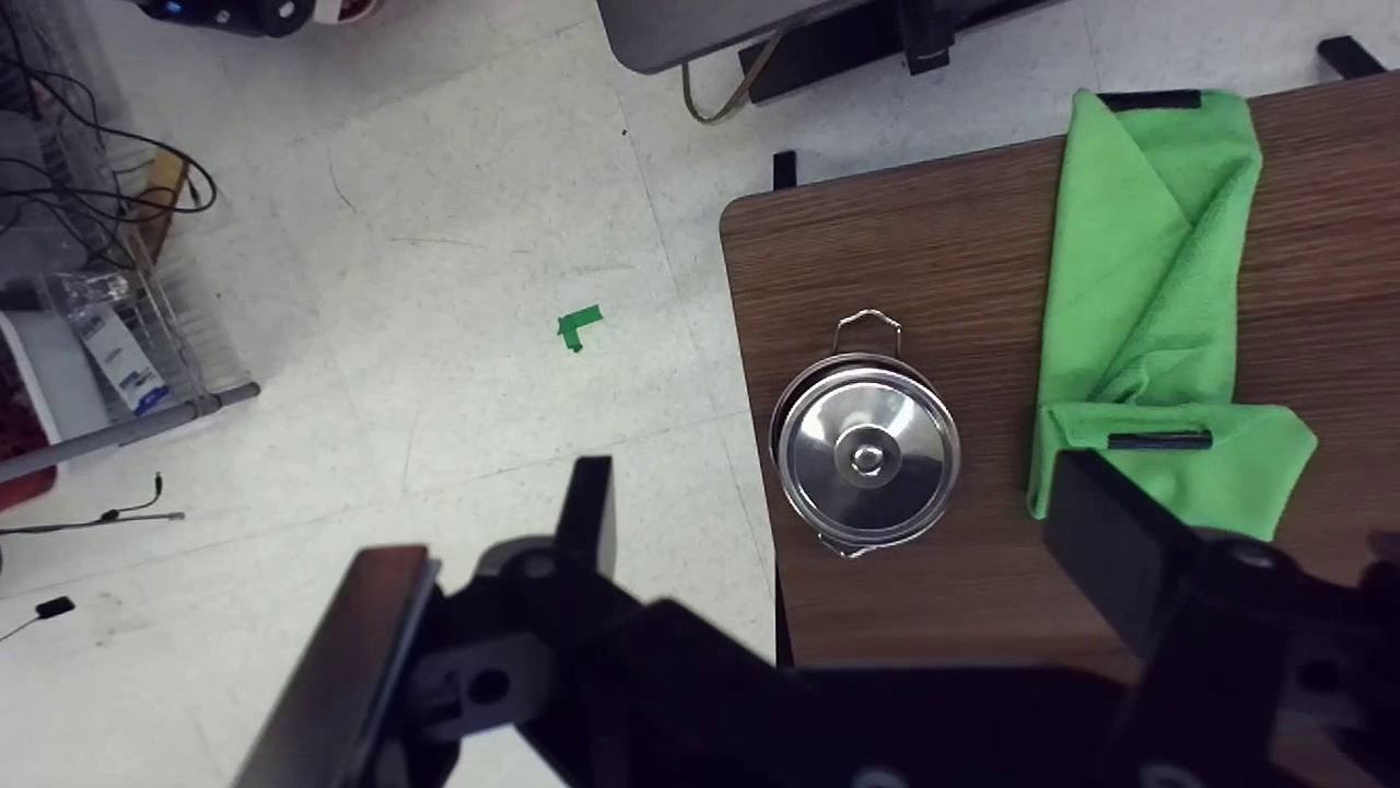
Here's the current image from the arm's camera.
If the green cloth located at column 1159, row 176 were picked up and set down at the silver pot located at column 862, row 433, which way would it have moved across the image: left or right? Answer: Left.
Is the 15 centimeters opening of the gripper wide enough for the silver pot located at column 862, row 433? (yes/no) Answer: Yes.
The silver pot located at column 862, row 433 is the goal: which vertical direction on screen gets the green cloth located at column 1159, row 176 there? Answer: Down.
